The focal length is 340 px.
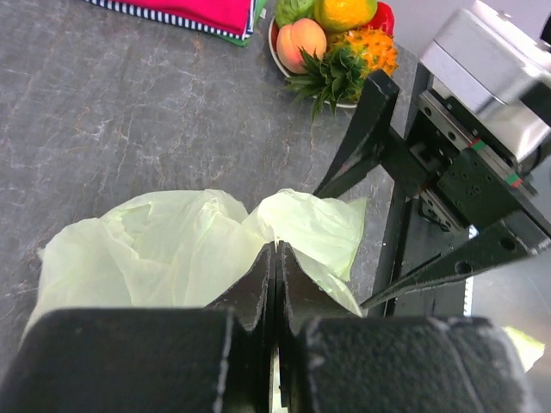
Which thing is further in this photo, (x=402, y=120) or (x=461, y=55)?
(x=402, y=120)

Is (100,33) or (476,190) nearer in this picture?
(476,190)

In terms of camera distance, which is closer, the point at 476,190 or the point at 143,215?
the point at 476,190

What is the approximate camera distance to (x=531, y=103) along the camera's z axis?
0.400 ft

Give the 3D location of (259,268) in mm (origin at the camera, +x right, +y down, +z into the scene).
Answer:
(-7, 20, 112)

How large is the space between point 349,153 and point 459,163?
6.9 centimetres

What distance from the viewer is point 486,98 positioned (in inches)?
5.06

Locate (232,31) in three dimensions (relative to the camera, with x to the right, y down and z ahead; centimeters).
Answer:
(-7.1, -26.4, 50.2)

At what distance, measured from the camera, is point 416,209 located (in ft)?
1.74

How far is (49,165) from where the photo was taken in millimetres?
372

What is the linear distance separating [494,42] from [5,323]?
0.42 metres

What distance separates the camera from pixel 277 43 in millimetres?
492

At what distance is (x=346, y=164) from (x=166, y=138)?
28.2 cm

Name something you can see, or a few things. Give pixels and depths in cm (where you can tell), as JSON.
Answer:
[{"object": "film", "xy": [173, 245]}, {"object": "plate", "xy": [275, 58], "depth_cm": 50.9}]

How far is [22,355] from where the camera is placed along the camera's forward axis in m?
0.03

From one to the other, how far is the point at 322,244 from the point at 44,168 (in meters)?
0.34

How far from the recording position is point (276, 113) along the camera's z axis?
50.8 centimetres

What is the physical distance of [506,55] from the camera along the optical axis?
11.9 centimetres
